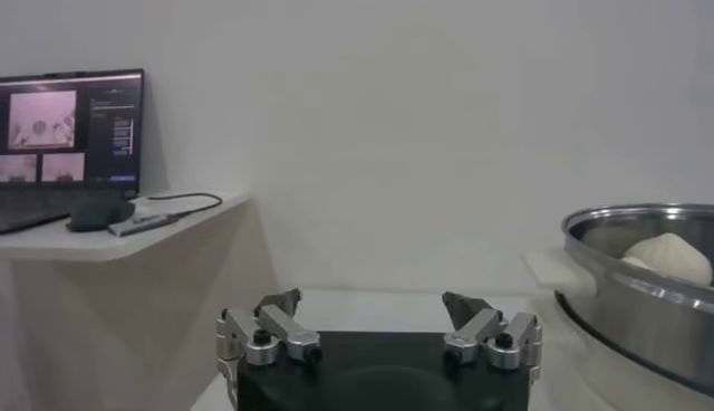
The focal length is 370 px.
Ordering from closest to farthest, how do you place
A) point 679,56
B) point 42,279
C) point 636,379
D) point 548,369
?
point 636,379, point 548,369, point 679,56, point 42,279

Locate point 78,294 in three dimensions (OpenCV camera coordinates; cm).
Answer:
(-67.9, 21.1, 88.0)

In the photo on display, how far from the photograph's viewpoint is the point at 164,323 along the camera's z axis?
84.5cm

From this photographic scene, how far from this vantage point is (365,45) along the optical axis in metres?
0.666

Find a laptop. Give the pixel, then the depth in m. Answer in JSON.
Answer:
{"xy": [70, 134], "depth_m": 0.756}

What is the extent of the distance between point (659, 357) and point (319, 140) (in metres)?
0.585

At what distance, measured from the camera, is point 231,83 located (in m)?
0.723

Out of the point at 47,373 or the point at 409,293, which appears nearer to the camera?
the point at 409,293

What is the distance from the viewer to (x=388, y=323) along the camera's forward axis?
61.9cm

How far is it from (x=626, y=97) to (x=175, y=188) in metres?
0.865

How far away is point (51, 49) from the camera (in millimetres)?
787

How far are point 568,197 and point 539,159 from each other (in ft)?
0.277

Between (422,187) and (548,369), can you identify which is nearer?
(548,369)

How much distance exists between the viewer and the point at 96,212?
1.644 ft

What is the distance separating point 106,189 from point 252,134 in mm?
318

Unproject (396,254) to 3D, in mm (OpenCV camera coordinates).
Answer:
(73, 91, 715)

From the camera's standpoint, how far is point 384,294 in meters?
0.714

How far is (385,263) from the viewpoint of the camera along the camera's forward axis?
722 mm
